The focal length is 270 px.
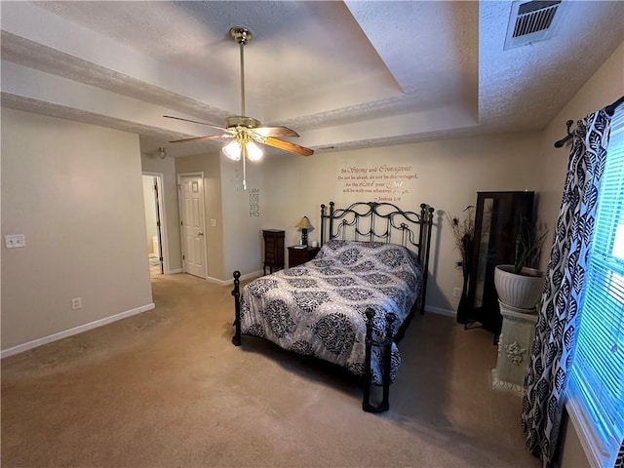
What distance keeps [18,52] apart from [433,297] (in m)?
4.47

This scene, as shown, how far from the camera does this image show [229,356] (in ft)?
8.32

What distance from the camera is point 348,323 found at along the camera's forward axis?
6.80 feet

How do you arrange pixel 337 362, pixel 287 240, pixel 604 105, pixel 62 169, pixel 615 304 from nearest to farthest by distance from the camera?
1. pixel 615 304
2. pixel 604 105
3. pixel 337 362
4. pixel 62 169
5. pixel 287 240

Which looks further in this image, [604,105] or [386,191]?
[386,191]

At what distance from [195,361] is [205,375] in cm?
26

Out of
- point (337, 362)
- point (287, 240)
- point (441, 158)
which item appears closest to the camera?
point (337, 362)

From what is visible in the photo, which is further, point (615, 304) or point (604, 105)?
point (604, 105)

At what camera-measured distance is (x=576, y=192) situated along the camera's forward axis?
53.4 inches

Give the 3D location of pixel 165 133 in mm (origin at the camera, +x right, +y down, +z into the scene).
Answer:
(-1651, -1135, 3016)

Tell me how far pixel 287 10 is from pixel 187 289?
4003 millimetres

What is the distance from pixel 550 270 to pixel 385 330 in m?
1.08

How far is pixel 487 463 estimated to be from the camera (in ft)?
5.01

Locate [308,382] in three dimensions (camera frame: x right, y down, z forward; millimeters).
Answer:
(-28, 1219, 2197)

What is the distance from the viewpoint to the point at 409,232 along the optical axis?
143 inches

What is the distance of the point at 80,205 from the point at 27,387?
5.61 ft

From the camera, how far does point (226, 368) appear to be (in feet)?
7.77

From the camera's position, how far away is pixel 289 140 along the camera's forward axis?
3877 millimetres

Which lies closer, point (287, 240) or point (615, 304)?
point (615, 304)

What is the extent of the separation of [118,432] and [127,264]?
2.10 meters

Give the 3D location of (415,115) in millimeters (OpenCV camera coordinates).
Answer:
(1130, -1289, 2918)

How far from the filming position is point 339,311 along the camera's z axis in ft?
7.03

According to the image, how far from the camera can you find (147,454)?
157 cm
